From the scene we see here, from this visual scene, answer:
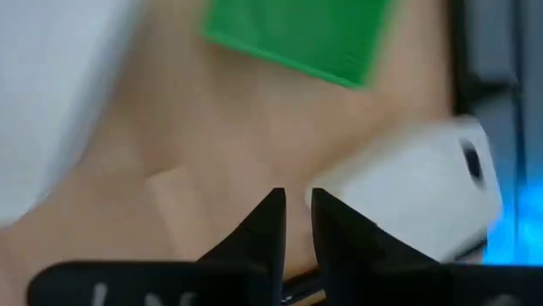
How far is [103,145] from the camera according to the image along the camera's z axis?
0.267m

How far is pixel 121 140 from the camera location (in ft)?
0.884

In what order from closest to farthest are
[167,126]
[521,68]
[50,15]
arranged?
[50,15]
[167,126]
[521,68]

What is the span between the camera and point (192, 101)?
27.7 centimetres

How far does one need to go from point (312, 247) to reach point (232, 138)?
0.545 feet

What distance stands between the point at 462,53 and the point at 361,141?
0.154 m

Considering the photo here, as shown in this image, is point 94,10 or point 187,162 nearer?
point 94,10

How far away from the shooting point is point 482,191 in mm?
377

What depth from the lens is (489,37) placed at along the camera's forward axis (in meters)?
0.328

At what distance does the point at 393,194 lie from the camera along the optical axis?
355 mm

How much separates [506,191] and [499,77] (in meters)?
0.162

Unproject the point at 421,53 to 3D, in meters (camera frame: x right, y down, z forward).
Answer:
(0.173, -0.115, 0.324)

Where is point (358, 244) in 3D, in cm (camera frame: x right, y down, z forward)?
(2.0, 2.1, 6.4)

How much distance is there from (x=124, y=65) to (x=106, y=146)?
0.253 ft

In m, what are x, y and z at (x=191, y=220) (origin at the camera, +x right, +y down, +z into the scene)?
(-0.085, 0.071, 0.301)

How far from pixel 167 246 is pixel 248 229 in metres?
0.266

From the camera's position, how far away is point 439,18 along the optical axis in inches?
12.50

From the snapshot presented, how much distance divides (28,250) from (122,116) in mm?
157

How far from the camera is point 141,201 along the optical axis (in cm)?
28.6

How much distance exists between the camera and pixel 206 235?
0.309m

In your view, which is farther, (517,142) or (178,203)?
(517,142)

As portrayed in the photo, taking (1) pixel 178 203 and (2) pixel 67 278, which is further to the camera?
(1) pixel 178 203

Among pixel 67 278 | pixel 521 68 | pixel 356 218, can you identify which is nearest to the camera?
pixel 67 278
